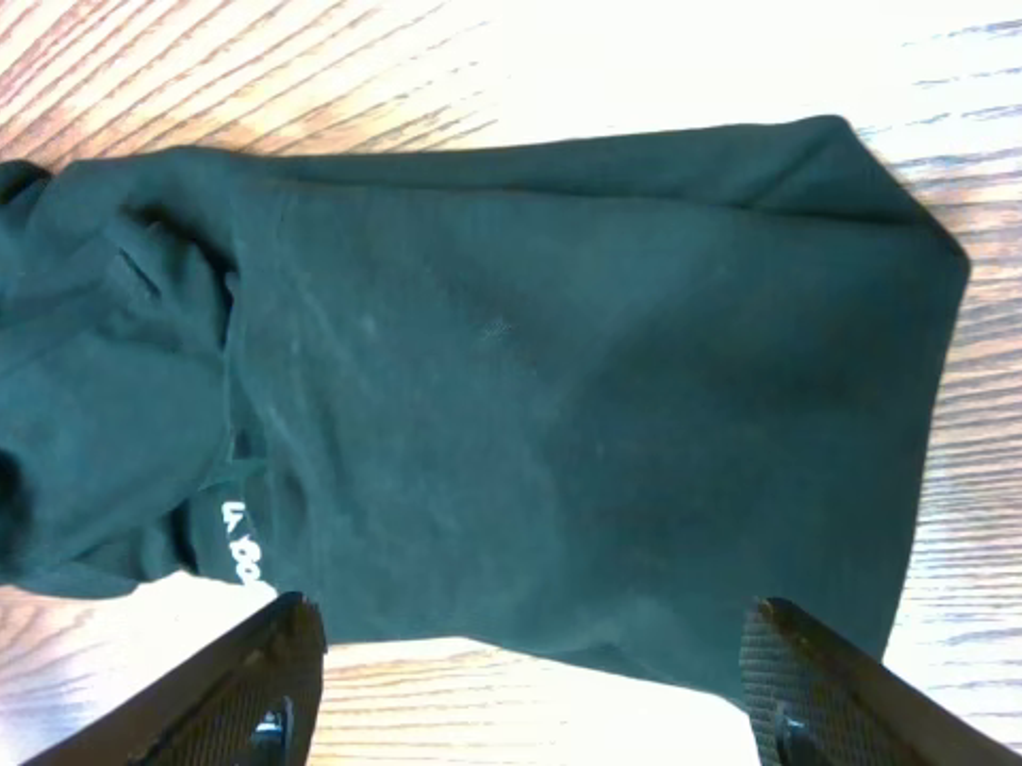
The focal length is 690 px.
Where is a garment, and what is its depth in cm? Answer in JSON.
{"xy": [497, 392], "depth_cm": 20.2}
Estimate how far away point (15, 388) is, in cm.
24.3
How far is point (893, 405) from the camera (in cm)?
17.7
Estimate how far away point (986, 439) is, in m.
0.178
